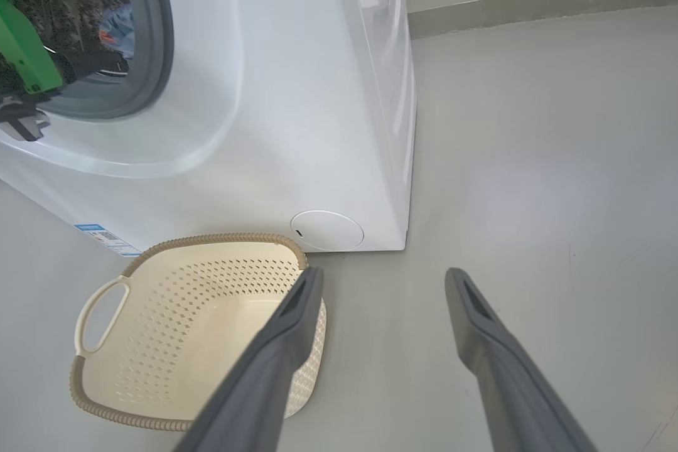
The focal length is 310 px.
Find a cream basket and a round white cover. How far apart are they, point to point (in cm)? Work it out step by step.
Cream basket: at (179, 327), depth ≈ 45.1 cm
Round white cover: at (326, 230), depth ≈ 42.4 cm
Difference across the image ≈ 26.5 cm
Depth difference = 45.1 − 42.4 = 2.7 cm
Distance = √(difference across the image² + depth difference²) = √(26.5² + 2.7²) = 26.6 cm
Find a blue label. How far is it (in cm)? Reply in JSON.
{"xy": [102, 235], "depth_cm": 52.0}
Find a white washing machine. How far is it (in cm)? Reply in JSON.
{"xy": [300, 124], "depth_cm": 28.5}
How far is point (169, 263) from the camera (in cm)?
42.3
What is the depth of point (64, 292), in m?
0.59
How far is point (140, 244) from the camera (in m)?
0.53
